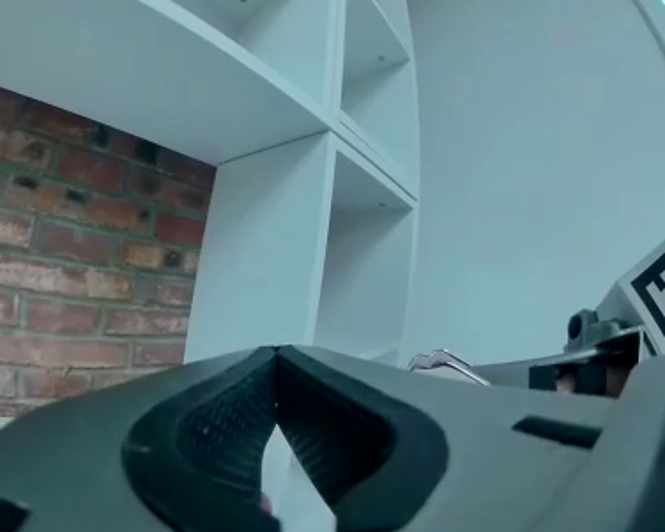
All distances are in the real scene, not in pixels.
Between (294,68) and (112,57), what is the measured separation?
209 millimetres

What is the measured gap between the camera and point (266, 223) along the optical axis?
0.979 feet

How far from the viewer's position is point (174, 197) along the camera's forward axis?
403mm

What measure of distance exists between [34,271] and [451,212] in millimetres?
926

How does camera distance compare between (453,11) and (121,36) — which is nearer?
(121,36)

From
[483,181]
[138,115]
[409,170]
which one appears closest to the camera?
[138,115]

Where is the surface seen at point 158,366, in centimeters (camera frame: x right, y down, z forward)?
(-30.5, 19.8, 41.8)

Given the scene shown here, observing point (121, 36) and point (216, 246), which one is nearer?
point (121, 36)

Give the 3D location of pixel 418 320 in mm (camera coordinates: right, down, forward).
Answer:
(245, 158, 782)

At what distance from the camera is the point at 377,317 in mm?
502

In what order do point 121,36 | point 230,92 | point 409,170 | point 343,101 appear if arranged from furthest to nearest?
point 343,101 → point 409,170 → point 230,92 → point 121,36

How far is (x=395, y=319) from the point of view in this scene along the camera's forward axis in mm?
483

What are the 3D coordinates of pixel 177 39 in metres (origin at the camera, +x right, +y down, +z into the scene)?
(-0.104, -0.160, 0.126)

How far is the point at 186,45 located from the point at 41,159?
0.317m

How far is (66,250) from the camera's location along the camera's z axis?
271mm

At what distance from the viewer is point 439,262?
2.500 ft

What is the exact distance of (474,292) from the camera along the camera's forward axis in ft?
2.303

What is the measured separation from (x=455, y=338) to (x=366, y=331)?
0.346 metres

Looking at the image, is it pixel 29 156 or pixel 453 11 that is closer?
pixel 29 156

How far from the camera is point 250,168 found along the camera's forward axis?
32.7cm

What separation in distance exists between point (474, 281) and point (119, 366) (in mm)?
813

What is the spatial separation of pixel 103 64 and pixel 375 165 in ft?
1.089

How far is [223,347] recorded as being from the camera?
32.0 cm
